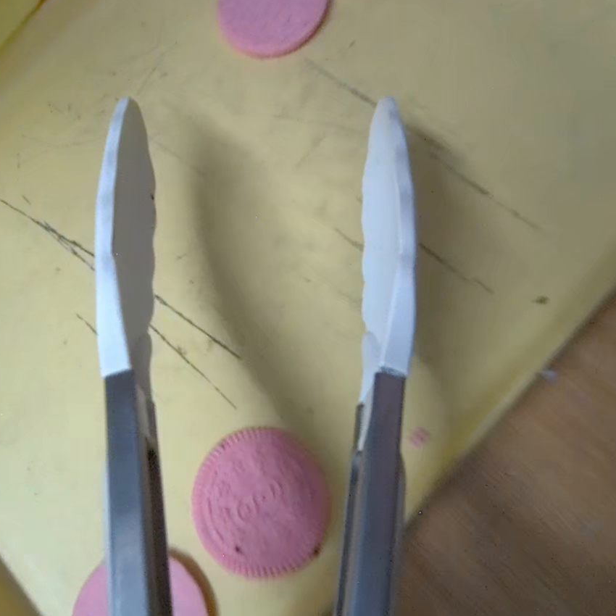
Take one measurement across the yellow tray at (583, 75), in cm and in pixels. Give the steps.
True span ≈ 22.6 cm
Opposite edges: (40, 9), (487, 428)
Apparent span = sqrt((487 - 40)^2 + (428 - 9)^2) = 613 px
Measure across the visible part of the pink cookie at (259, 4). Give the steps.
True span ≈ 4.3 cm
Opposite edges: (217, 4), (327, 4)
Apparent span = 327 - 217 = 110 px
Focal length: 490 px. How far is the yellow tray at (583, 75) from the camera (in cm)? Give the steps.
Depth = focal length * true span / apparent span = 490 * 22.6 / 613 = 18.1 cm
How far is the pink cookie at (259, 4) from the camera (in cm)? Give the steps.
Depth = focal length * true span / apparent span = 490 * 4.3 / 110 = 19.2 cm
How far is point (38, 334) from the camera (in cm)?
17.4
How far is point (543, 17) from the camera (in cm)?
17.5
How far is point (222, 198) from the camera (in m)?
0.18
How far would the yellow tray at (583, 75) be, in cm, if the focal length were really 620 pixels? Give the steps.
Depth = focal length * true span / apparent span = 620 * 22.6 / 613 = 22.9 cm
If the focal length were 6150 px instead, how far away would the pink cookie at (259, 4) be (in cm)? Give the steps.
Depth = focal length * true span / apparent span = 6150 * 4.3 / 110 = 240.4 cm
